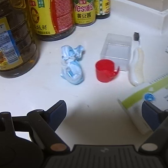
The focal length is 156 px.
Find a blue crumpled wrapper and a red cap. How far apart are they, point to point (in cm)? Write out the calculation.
Blue crumpled wrapper: at (72, 63), depth ≈ 26.6 cm
Red cap: at (105, 70), depth ≈ 26.4 cm
Offset in the image plane ≈ 5.9 cm
Depth offset = 26.6 − 26.4 = 0.2 cm
Straight-line distance = √(offset in the image plane² + depth offset²) = √(5.9² + 0.2²) = 5.9 cm
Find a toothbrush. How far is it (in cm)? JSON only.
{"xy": [136, 62], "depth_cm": 29.9}
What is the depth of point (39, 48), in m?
0.354
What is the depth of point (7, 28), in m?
0.216
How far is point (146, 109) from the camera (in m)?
0.128
